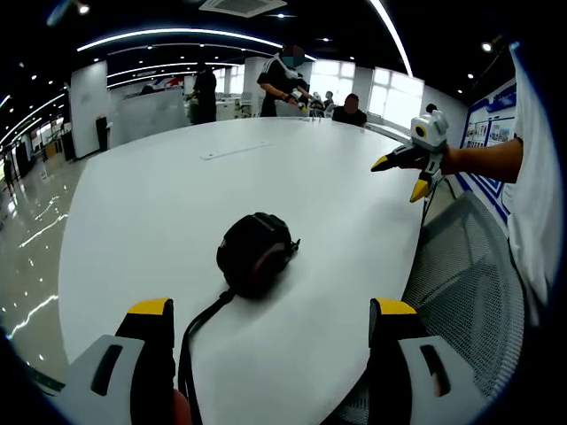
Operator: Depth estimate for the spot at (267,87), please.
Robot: Around 129.4 cm.
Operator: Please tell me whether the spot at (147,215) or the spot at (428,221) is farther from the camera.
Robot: The spot at (428,221) is the more distant one.
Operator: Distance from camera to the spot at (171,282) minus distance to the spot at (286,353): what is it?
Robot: 4.6 cm farther.
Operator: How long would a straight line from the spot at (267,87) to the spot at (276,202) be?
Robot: I'd say 139.4 cm.
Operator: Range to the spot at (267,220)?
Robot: 19.4 cm or so.
